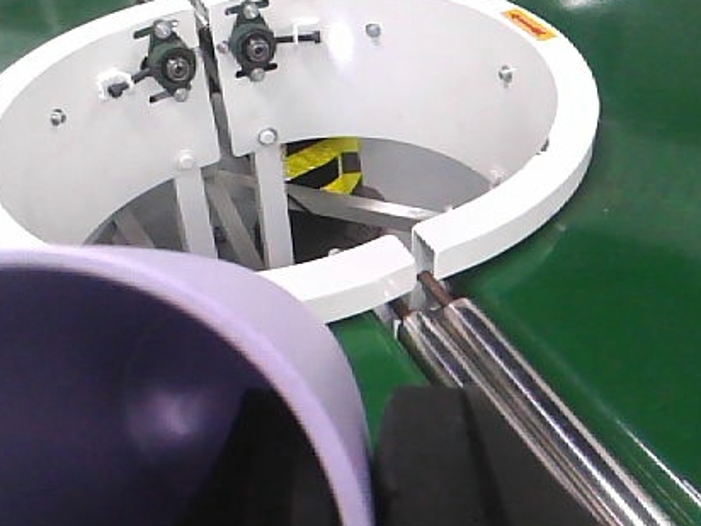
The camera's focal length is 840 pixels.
- What is the depth value of point <589, 22>? Roughly is fine.
- About 101 cm
- Assess if point <199, 196> is at a larger distance from the camera than point <574, 263>. Yes or no?
- Yes
- camera-to-point <676, 24> minus camera-to-point <118, 487>? Roughly is fine.
- About 82 cm
- What is the depth value of point <182, 179>? Roughly is fine.
- About 114 cm
- Compute the depth of point <206, 160> in camera coordinates. Roughly is fine.
- About 114 cm
